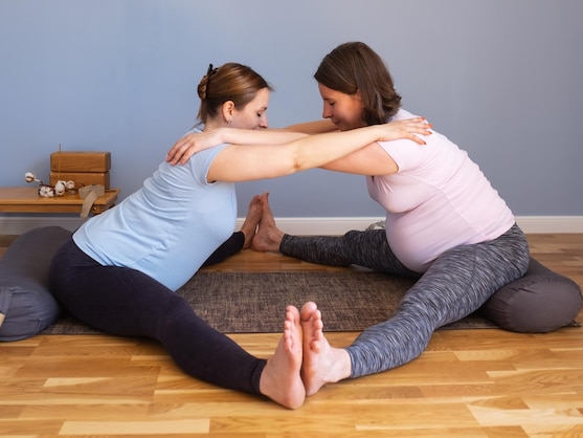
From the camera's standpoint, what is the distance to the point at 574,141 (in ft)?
14.2

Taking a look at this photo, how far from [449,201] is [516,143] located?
5.94ft

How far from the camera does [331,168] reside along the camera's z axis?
98.2 inches

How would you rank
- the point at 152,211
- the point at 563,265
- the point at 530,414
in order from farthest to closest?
the point at 563,265, the point at 152,211, the point at 530,414

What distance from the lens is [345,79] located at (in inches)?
102

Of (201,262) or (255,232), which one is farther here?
(255,232)

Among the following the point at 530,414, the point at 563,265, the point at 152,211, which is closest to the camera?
the point at 530,414

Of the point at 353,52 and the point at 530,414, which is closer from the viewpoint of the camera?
the point at 530,414

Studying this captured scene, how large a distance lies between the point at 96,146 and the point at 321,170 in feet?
4.17

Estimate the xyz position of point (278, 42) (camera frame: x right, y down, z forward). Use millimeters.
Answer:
(-69, -965, 4046)

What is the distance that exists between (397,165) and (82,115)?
2.18m

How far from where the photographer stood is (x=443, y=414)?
1.99m

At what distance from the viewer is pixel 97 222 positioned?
261 cm

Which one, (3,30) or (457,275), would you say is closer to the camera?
(457,275)

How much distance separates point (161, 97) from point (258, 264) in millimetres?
1162

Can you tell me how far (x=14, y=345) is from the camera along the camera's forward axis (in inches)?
95.7

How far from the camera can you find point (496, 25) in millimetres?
4136

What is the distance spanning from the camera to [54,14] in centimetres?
392

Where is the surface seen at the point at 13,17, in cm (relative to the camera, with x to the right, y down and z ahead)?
(-148, -107, 390)

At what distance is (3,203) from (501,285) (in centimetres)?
241

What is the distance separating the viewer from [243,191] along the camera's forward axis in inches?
167

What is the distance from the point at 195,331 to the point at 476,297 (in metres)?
1.02

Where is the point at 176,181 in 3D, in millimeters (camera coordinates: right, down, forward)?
(-382, -123, 2446)
